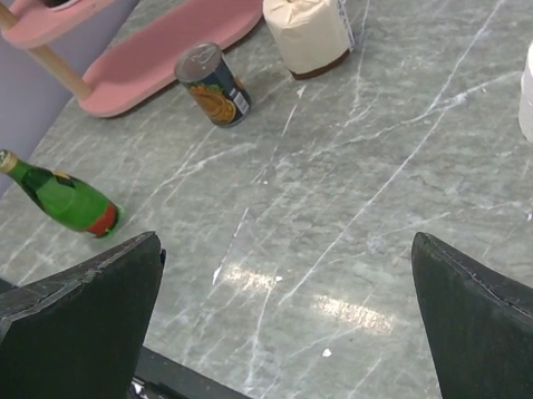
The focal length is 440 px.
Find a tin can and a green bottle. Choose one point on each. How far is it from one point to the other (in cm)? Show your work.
Tin can: pixel (219, 91), depth: about 62.6 cm
Green bottle: pixel (67, 200), depth: about 58.7 cm
Offset across the image: about 25.1 cm
Depth offset = 62.6 - 58.7 = 3.9 cm
Total distance = sqrt(offset across the image^2 + depth offset^2) = sqrt(25.1^2 + 3.9^2) = 25.4 cm
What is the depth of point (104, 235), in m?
0.660
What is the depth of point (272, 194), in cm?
59.8
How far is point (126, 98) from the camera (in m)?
0.768
